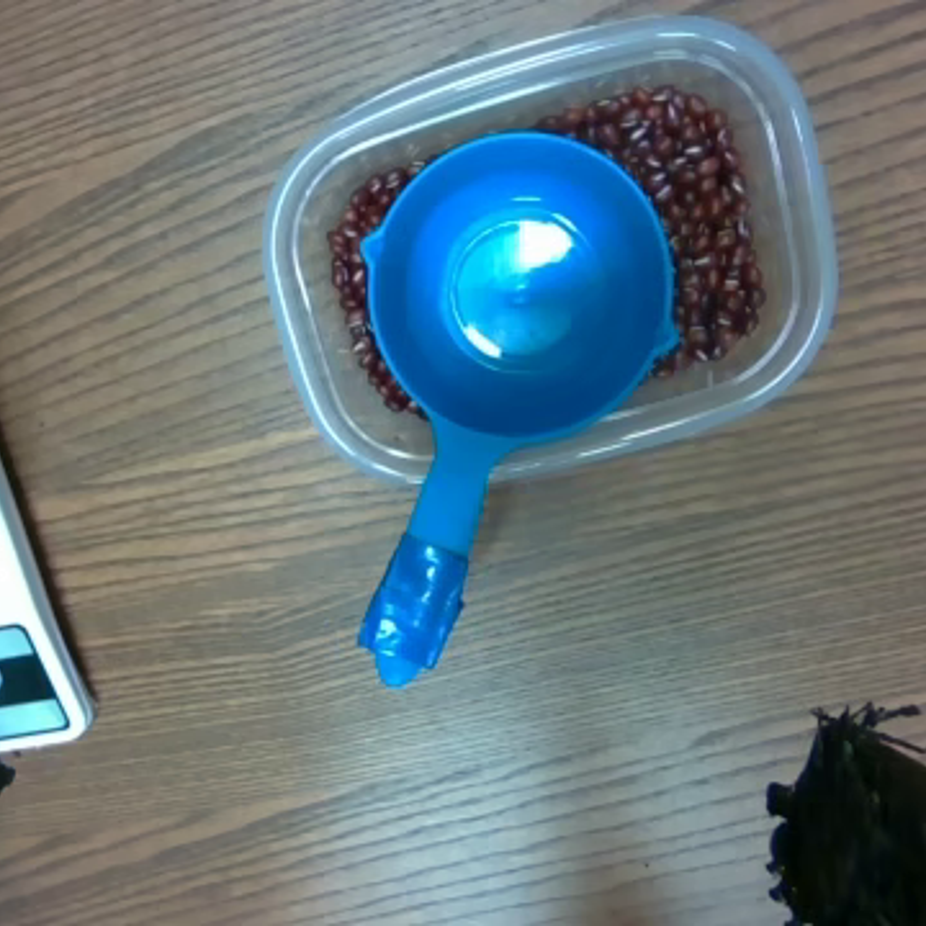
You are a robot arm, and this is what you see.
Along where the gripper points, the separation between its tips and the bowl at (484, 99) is 183 mm.
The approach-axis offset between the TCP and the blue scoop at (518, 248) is 193 mm.
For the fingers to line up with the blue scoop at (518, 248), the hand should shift 36 mm to the right.
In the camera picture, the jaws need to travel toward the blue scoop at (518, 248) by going up.
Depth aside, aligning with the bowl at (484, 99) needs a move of 23 mm to the right and 66 mm up.
